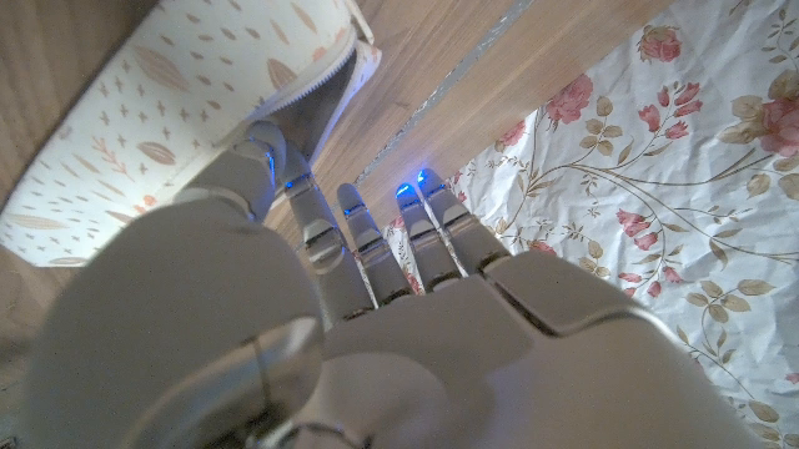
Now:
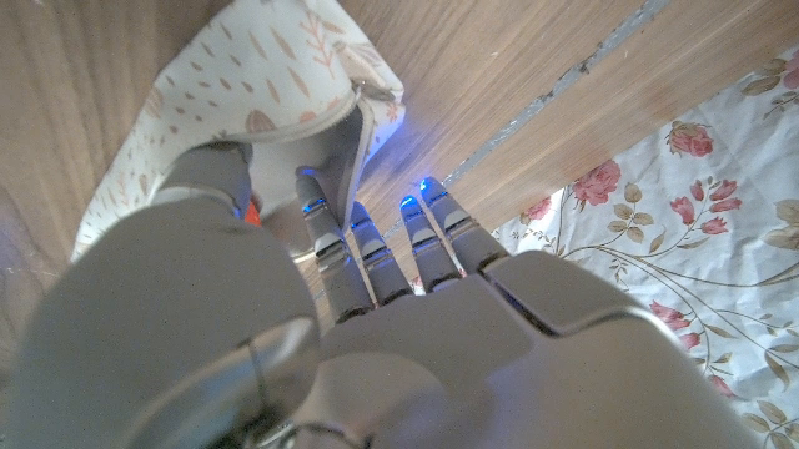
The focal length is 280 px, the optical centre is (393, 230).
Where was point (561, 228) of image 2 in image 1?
[534, 151]
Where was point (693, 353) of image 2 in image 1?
[651, 251]
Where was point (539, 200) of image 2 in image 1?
[514, 124]
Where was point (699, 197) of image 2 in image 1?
[665, 103]
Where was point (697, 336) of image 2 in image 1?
[655, 235]
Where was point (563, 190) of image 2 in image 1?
[537, 111]
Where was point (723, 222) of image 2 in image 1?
[685, 125]
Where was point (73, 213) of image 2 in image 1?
out of view
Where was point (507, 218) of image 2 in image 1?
[482, 148]
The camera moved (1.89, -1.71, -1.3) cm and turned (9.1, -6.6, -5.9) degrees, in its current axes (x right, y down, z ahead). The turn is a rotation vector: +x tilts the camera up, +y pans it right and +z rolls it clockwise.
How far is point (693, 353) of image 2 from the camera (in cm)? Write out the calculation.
Same point in image 1: (651, 251)
Lens distortion: small, but non-square pixels can throw off triangulation
Depth by eye: about 32.3 cm
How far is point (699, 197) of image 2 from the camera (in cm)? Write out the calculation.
Same point in image 1: (665, 103)
Lens distortion: small, but non-square pixels can throw off triangulation
Depth by eye: about 31.6 cm
